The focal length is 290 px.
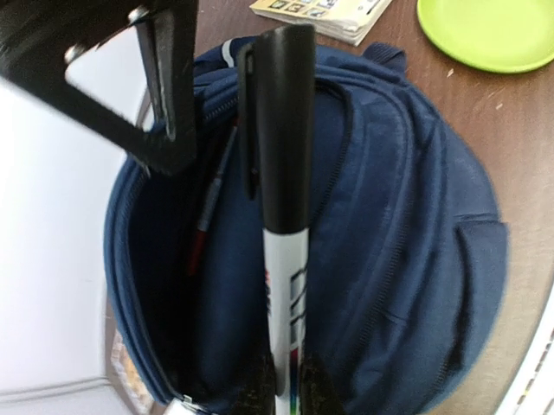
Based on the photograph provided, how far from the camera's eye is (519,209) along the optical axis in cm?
17.8

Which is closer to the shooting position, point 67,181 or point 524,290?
point 524,290

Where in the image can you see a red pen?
[203,229]

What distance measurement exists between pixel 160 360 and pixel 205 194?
0.086 metres

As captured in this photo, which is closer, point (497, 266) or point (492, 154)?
point (497, 266)

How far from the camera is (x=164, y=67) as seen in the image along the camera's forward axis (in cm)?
8.7

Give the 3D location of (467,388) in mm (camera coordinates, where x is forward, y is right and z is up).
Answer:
(182, 155, -145)

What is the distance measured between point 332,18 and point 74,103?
30.9 cm

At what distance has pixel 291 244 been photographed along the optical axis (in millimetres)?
59

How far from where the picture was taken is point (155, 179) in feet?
0.367

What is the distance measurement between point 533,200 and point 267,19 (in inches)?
15.37

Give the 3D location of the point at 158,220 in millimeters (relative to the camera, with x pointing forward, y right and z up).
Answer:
(124, -57, -2)

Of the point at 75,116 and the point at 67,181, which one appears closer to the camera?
the point at 75,116

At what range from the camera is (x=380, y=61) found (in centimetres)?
23.8

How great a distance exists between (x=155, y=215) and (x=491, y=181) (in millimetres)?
233

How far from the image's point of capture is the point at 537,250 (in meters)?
0.166

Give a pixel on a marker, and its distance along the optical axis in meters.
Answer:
(286,173), 0.052 meters

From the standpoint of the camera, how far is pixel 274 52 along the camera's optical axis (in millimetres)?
43

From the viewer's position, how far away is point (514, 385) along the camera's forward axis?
0.159 meters
